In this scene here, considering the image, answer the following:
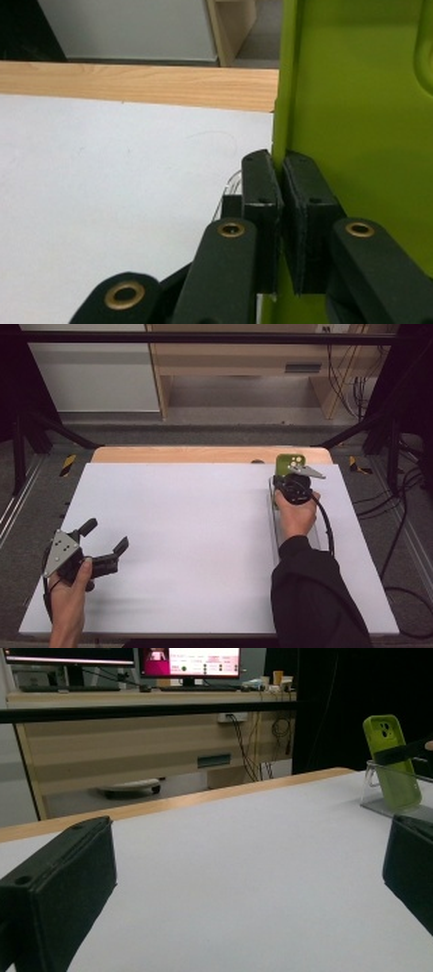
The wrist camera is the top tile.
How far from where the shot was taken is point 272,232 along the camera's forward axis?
0.252 feet

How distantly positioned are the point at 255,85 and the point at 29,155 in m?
0.203

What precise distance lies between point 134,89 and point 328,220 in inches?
12.36

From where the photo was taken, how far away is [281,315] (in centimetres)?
10.6

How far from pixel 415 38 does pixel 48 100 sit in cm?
32.5

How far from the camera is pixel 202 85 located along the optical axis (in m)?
0.335

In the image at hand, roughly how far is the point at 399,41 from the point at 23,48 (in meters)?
1.572

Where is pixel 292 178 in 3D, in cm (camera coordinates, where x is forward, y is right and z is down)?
(8.6, 2.0, 0.4)

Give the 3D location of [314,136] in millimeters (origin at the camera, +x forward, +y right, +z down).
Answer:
(94, 29, -8)

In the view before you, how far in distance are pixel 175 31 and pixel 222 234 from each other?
143.6 cm

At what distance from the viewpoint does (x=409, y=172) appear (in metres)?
0.091

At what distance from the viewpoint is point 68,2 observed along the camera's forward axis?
4.729 ft

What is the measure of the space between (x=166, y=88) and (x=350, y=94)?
0.898ft

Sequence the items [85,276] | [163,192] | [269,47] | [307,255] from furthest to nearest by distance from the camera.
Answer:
[269,47], [163,192], [85,276], [307,255]

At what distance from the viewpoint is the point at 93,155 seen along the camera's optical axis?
25.5cm

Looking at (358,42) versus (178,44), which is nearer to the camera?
(358,42)

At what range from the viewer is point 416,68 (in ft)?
0.277

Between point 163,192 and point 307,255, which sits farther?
point 163,192

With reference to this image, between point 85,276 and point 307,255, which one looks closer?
point 307,255

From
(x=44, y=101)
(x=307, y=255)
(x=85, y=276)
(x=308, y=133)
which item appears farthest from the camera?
(x=44, y=101)

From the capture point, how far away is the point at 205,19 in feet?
4.265

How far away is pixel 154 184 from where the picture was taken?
0.222m

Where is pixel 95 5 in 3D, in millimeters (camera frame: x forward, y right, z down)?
(1409, -502, -659)
